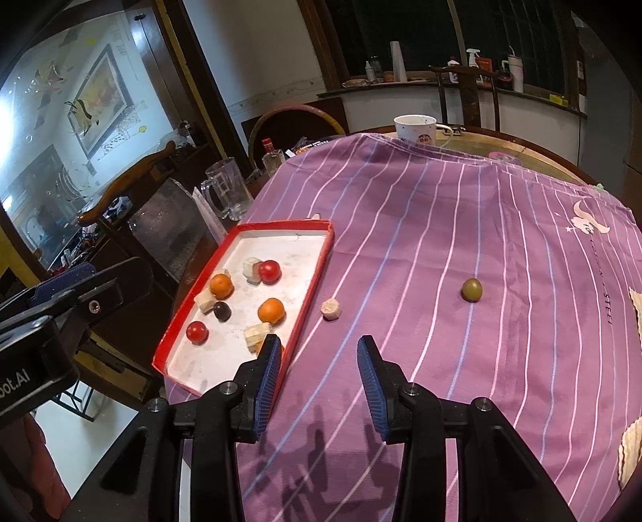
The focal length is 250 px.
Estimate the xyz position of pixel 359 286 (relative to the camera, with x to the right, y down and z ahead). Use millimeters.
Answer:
(55, 12, 318)

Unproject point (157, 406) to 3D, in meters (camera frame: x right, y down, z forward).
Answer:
(-0.053, 0.043, 0.061)

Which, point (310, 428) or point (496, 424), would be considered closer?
point (496, 424)

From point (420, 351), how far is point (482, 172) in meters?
0.419

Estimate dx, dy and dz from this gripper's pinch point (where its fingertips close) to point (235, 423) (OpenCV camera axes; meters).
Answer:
(-0.026, 0.008, -0.067)

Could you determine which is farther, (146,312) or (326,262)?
(146,312)

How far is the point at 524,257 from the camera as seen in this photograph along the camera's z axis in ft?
0.862

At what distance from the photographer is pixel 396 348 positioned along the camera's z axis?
0.820 ft

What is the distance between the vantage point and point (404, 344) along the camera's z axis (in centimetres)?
25.0

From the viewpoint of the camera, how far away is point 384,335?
0.264 meters

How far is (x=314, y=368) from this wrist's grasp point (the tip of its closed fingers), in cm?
14.7

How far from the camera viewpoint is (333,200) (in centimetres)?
44.8

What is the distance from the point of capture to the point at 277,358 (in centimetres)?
10.4

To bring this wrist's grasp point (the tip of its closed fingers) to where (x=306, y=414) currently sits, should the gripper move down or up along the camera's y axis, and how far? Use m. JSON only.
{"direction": "down", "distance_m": 0.105}

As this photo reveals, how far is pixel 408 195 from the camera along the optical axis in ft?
1.362

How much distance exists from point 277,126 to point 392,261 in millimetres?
1692

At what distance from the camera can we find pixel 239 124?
1.625m

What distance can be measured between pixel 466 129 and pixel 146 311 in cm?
165.5

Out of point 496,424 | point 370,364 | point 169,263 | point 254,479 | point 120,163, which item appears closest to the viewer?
point 496,424

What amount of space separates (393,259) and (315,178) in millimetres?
263

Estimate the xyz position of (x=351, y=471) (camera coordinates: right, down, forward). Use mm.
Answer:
(32, 181, 176)

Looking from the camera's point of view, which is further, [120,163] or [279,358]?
[120,163]

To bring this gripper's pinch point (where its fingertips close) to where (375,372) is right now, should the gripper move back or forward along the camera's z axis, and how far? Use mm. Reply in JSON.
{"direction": "back", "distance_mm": 40}

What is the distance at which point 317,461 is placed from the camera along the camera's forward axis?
0.623ft

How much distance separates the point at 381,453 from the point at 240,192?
1.965ft

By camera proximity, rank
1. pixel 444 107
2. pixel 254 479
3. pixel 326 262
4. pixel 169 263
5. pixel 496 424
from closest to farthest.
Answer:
pixel 496 424 < pixel 254 479 < pixel 326 262 < pixel 169 263 < pixel 444 107

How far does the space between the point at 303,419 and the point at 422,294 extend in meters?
0.199
